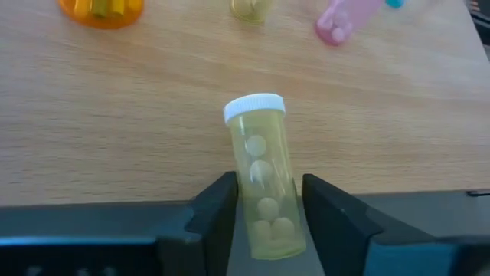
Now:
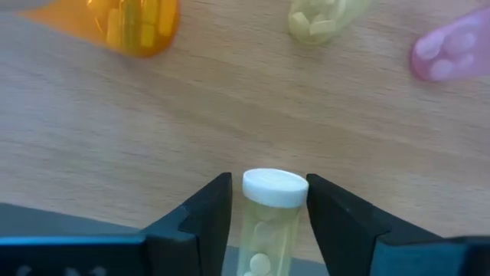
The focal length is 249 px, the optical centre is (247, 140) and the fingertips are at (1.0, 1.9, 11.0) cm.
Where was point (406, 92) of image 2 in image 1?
[324, 51]
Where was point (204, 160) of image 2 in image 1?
[186, 113]
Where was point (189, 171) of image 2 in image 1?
[174, 125]
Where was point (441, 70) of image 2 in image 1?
[339, 35]
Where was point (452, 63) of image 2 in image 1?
[342, 29]
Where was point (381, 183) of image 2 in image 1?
[334, 115]
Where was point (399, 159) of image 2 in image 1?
[340, 94]
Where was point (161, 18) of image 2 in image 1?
out of view
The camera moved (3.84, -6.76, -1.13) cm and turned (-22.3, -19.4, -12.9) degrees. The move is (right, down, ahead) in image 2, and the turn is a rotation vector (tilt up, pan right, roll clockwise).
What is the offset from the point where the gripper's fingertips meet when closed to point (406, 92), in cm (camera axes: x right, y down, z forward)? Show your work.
Same point in image 1: (324, 51)
Lens distortion: small
With the camera's turn undone = (324, 51) rotated by (22.3, 19.4, 12.9) degrees = (520, -81)
Disparity in y = -81 - 92 = -173 px
Pixels from centre = -81 - 140 = -221 px
Depth = (focal length * move down - pixels from centre * move ahead) / disparity = (249 * (-6.76) - (-221) * (-1.13)) / (-173) = (-1683.24 - 249.73) / (-173) = -1932.97 / (-173) = 11.2 cm
Right of the camera ≈ 7.3 cm
Down from the camera ≈ -2.2 cm
From the fingertips = (right, down, depth) - fingertips = (7.3, -2.2, 11.2) - (1.0, 1.9, 11.0) = (6.3, -4.1, 0.2) cm
Between the fingers? no
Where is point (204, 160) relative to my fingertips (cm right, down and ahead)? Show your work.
Same point in image 1: (186, 113)
Lens distortion: small
With the camera's turn undone = (186, 113) rotated by (22.3, 19.4, 12.9) degrees = (290, 1)
Disparity in y = 1 - 160 = -159 px
Pixels from centre = 1 - 140 = -139 px
Depth = (focal length * move down - pixels from centre * move ahead) / disparity = (249 * (-6.76) - (-139) * (-1.13)) / (-159) = (-1683.24 - 157.07) / (-159) = -1840.31 / (-159) = 11.6 cm
Right of the camera = (x - centre x) * depth / focal length = (204 - 247) * 11.6 / 249 = -2.0 cm
Down from the camera = (y - centre y) * depth / focal length = (160 - 140) * 11.6 / 249 = 0.9 cm
From the fingertips = (right, down, depth) - fingertips = (-2.0, 0.9, 11.6) - (1.0, 1.9, 11.0) = (-3.0, -1.0, 0.6) cm
Between the fingers? maybe
